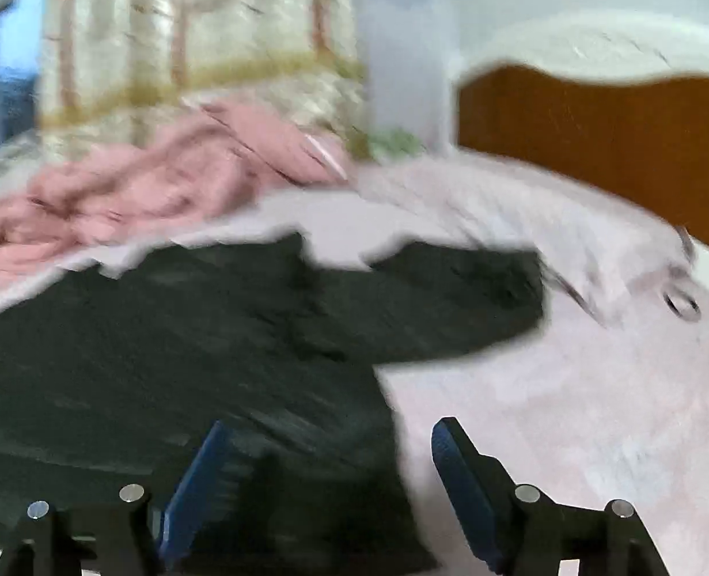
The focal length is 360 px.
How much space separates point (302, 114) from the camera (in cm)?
104.5

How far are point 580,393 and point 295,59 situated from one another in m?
1.154

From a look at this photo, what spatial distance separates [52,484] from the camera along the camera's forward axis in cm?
13.6

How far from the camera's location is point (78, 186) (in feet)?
1.951

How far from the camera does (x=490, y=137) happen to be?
1.024 m

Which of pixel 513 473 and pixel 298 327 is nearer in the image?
pixel 513 473

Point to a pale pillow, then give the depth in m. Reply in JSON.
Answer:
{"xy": [532, 217], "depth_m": 0.442}

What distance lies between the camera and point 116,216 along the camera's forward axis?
2.056 ft

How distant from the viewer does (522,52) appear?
2.578 ft

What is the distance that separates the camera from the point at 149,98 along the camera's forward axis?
972 mm

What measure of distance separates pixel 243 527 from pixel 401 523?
0.082 metres

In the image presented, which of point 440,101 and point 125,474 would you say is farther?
point 440,101

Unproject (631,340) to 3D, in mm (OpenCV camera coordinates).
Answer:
(292, 44, 284)

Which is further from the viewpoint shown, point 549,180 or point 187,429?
point 549,180

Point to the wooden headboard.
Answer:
[630, 131]

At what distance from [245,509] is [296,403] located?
0.274 ft

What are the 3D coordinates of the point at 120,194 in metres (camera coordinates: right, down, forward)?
(-0.505, -0.222, 0.636)

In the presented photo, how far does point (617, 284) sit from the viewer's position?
31.3cm

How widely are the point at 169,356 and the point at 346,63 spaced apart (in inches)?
43.95
